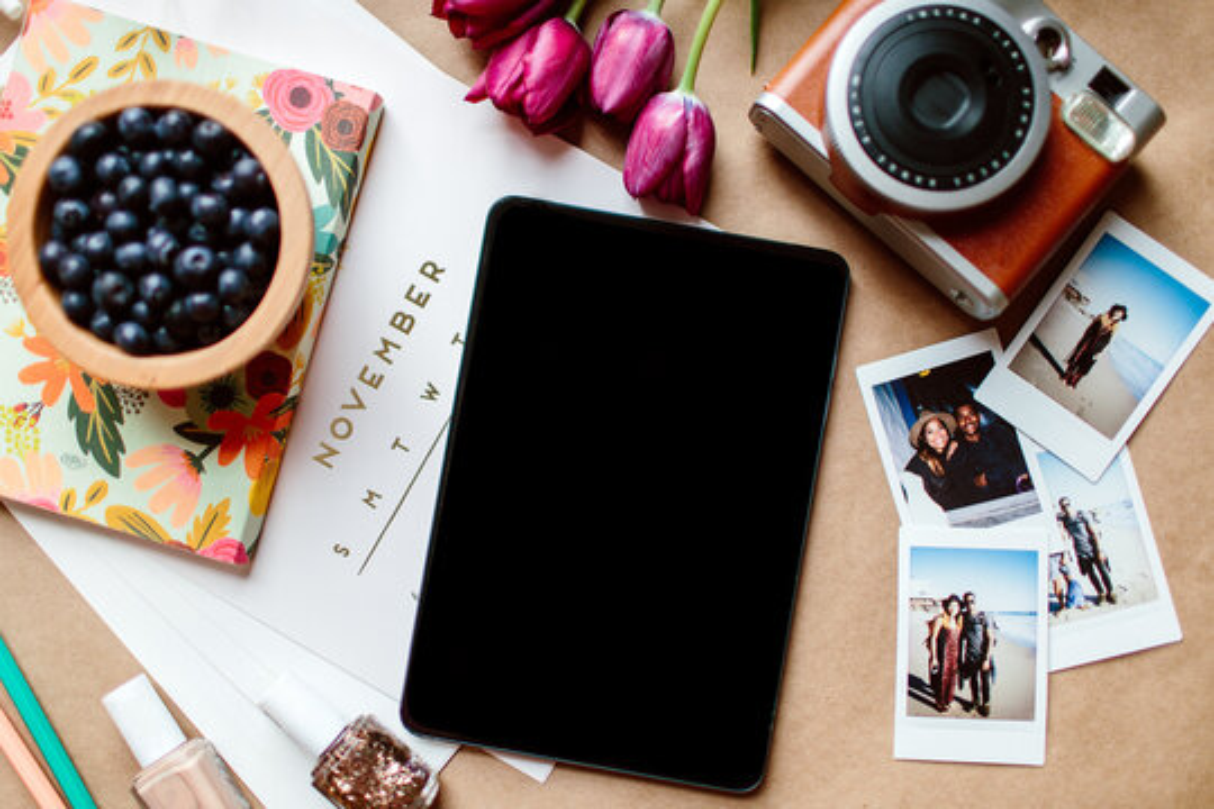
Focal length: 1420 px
I'm curious how wide the tablet is. In millimetres, please. Roughly is fine.
140 millimetres
Tell me if the pile of blueberries is wider than 40 millimetres. Write 1 for yes and 0 for no.
1
Please check if the polaroid photo seen at (972, 646)'s width goes beyond 28 millimetres. Write 1 for yes and 0 for no.
1
How wide is the wooden bowl, so I know how far to open the claw? In millimetres, please. Roughly is fine.
101 millimetres
Is the polaroid photo seen at (972, 646) nearer to the camera than the pile of blueberries, or the other way round?
The pile of blueberries
How far does the polaroid photo seen at (972, 646) sit from the wooden bowl seen at (187, 360)? In millimetres, please. Roughly is fine.
309 millimetres
